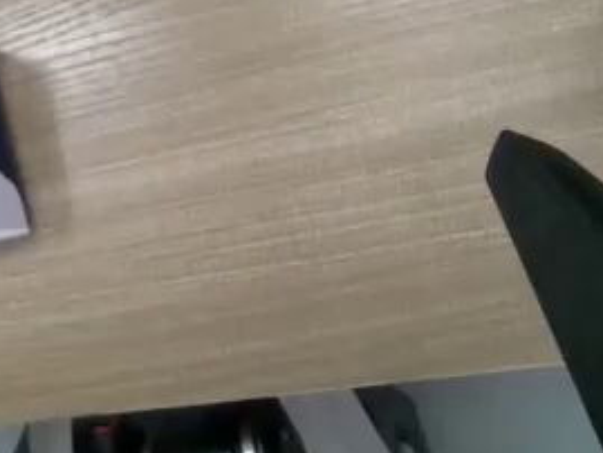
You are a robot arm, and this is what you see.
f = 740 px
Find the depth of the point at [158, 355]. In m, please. Depth: 0.387m.
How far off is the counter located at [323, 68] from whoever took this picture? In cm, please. 36.0cm.
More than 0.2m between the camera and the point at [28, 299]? yes
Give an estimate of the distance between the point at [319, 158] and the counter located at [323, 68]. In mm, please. roughly 44mm
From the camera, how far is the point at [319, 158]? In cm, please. That's 36.5cm.
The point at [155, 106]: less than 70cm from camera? yes
